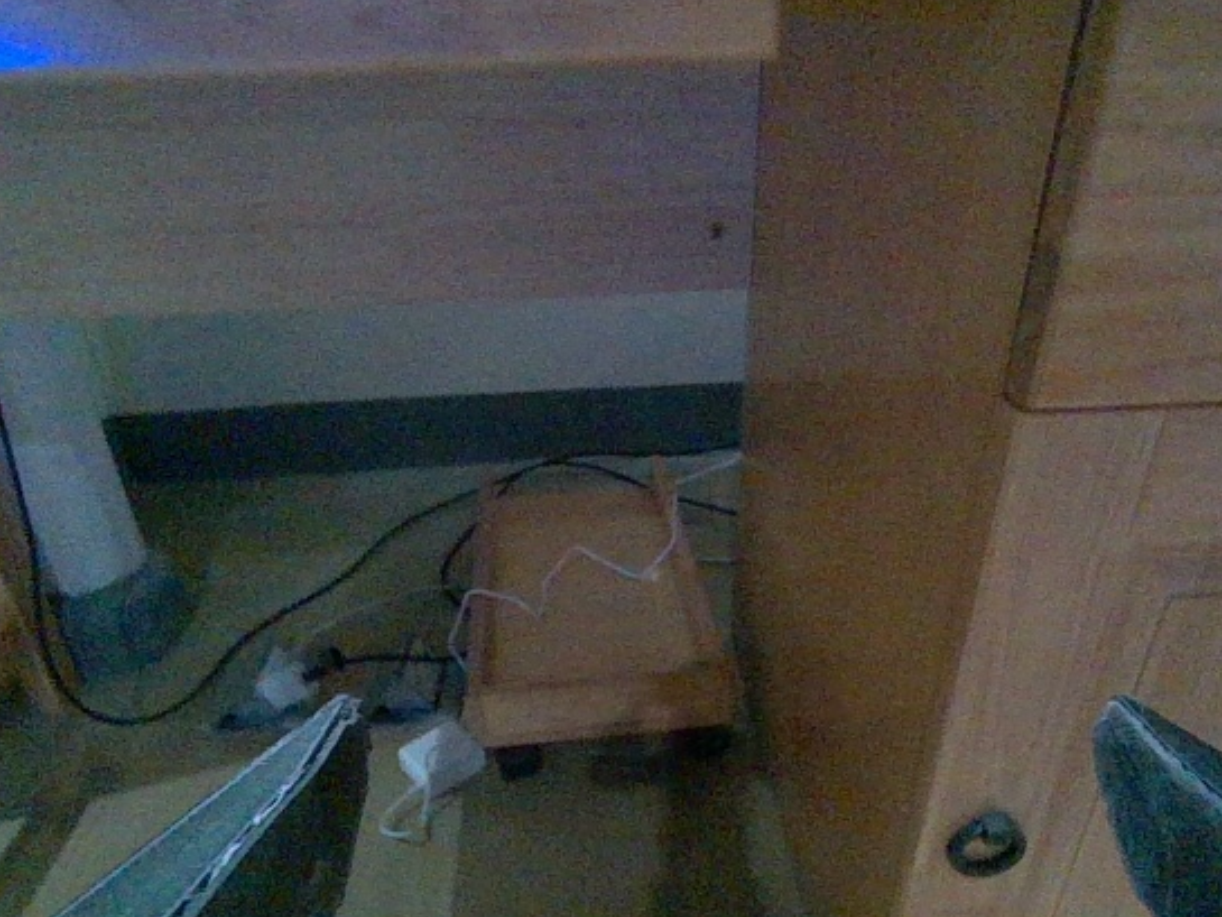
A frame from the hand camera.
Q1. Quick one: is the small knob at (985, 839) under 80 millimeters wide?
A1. yes

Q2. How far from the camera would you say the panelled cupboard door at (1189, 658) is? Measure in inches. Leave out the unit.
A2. 16.3

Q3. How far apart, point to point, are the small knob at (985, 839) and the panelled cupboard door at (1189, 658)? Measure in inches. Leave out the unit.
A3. 5.5

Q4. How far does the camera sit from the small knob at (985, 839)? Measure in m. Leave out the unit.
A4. 0.469

